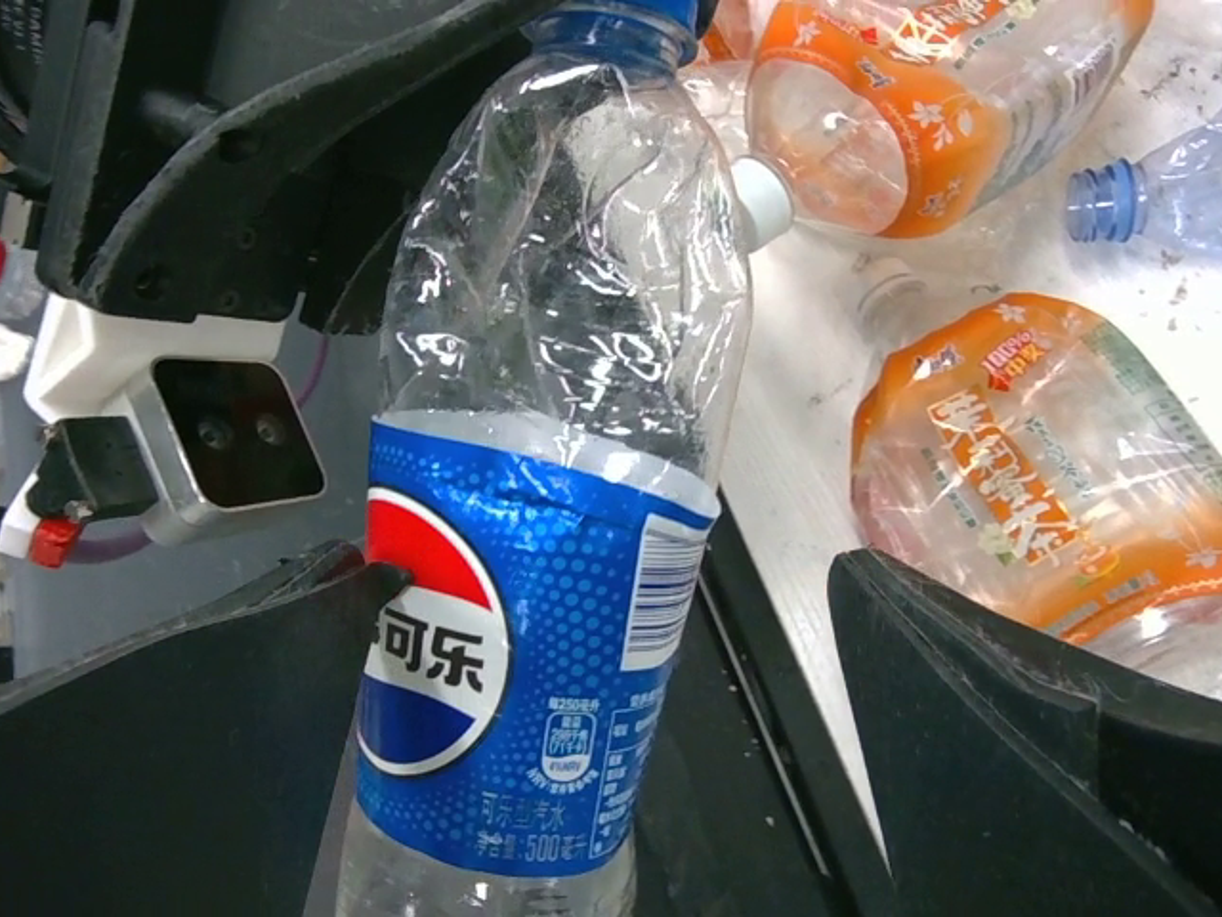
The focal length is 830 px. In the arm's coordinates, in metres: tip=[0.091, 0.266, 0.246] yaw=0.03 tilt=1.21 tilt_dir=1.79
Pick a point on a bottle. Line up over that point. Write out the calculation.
Bottle: pixel (566, 319)
Spot straight below the gripper: (601, 558)
Offset right in the image ~ 0.005 m, after correcting for the viewing angle (in raw pixels, the point is left of the landing spot)
Offset up in the image ~ 0.036 m
Image right, in the arm's axes = (cos(yaw), sin(yaw)) = (cos(0.03), sin(0.03)) = (1.000, 0.030)
Image up, in the arm's axes = (-sin(yaw), cos(yaw)) = (-0.030, 1.000)
Move = offset right * image right + offset up * image up = 0.005 * (1.000, 0.030) + 0.036 * (-0.030, 1.000) = (0.004, 0.036) m
Goal = tip + move = (0.091, 0.266) + (0.004, 0.036) = (0.095, 0.302) m
Length of the move = sqrt(0.004**2 + 0.036**2) = 0.036 m
Lined up already (within 0.02 m)? 0.036 >= 0.02, so no
